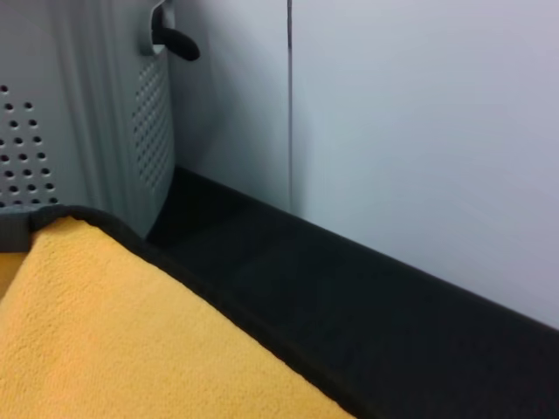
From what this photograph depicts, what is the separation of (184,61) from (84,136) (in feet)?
0.73

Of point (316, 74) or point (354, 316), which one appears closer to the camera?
point (354, 316)

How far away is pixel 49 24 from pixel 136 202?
0.13 meters

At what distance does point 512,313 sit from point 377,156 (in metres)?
0.16

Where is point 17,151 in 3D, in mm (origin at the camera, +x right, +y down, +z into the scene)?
(-155, -35, 309)

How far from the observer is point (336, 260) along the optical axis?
377mm

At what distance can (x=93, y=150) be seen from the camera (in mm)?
321

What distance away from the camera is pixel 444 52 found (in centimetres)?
35.5

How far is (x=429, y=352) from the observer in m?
0.30

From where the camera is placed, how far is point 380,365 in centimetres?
28.9

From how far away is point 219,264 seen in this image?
0.37 metres

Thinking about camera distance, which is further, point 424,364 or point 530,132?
point 530,132

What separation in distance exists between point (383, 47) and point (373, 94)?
0.04 metres

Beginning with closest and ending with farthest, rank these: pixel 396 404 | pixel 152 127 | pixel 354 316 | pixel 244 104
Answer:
pixel 396 404, pixel 354 316, pixel 152 127, pixel 244 104

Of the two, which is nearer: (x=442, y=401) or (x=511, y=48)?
(x=442, y=401)

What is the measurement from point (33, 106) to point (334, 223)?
0.898ft

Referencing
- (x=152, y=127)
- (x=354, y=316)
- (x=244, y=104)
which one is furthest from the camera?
(x=244, y=104)

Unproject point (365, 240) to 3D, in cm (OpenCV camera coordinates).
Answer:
(7.1, 2.6, 47.0)

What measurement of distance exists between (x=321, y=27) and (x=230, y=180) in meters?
0.20

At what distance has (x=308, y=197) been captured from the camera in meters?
0.49

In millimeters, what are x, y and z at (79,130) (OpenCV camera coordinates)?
(-120, -47, 311)

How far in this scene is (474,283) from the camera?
0.42 m

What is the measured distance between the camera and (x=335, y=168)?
455 mm
